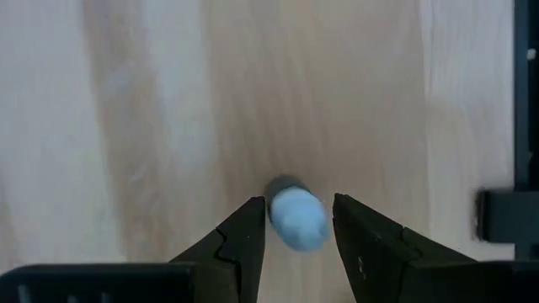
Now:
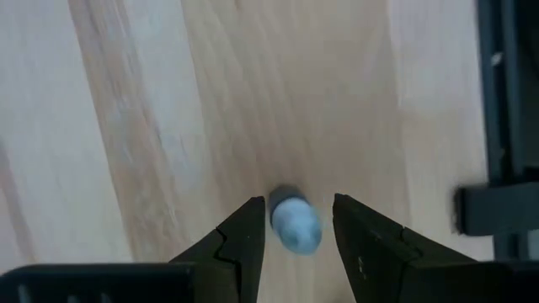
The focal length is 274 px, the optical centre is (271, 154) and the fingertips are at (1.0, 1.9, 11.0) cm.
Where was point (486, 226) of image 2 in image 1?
[509, 233]
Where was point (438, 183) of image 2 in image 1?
[460, 183]
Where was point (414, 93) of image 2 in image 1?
[442, 86]
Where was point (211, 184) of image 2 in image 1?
[214, 172]
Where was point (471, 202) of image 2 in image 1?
[494, 206]
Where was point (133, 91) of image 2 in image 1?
[137, 55]
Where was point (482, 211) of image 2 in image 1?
[506, 216]
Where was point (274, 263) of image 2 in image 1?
[275, 260]
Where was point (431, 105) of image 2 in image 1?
[459, 99]
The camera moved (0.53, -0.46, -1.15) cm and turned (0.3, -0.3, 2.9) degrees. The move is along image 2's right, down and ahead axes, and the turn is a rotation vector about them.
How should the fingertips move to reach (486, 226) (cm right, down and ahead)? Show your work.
Same point in image 1: (509, 233)
Lens distortion: small
With the camera's turn undone = (509, 233) rotated by (-0.3, 0.3, -2.9) degrees = (516, 223)
Shift in x = 516 - 486 = 30 px
Pixels from centre = 516 - 271 = 245 px
Depth = (focal length * move right - pixels from centre * move ahead) / shift = (274 * 0.53 - 245 * (-1.15)) / 30 = (145.22 - (-281.75)) / 30 = 426.97 / 30 = 14.2 cm
Right of the camera ≈ 11.3 cm
Down from the camera ≈ 3.8 cm
From the fingertips = (right, down, depth) - fingertips = (11.3, 3.8, 14.2) - (1.0, 1.9, 11.0) = (10.3, 1.9, 3.2) cm
If I closed now, would that point be between the fingertips? no
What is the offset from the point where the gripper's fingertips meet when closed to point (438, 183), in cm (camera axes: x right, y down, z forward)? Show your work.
Same point in image 1: (460, 183)
Lens distortion: small
With the camera's turn undone = (460, 183) rotated by (-0.3, 0.3, -2.9) degrees = (463, 175)
Shift in x = 463 - 438 = 25 px
Pixels from centre = 463 - 271 = 192 px
Depth = (focal length * move right - pixels from centre * move ahead) / shift = (274 * 0.53 - 192 * (-1.15)) / 25 = (145.22 - (-220.8)) / 25 = 366.02 / 25 = 14.6 cm
Right of the camera = (x - centre x) * depth / focal length = (438 - 271) * 14.6 / 274 = 8.9 cm
Down from the camera = (y - centre y) * depth / focal length = (183 - 154) * 14.6 / 274 = 1.5 cm
From the fingertips = (right, down, depth) - fingertips = (8.9, 1.5, 14.6) - (1.0, 1.9, 11.0) = (7.9, -0.4, 3.6) cm
If I closed now, would that point be between the fingertips? no
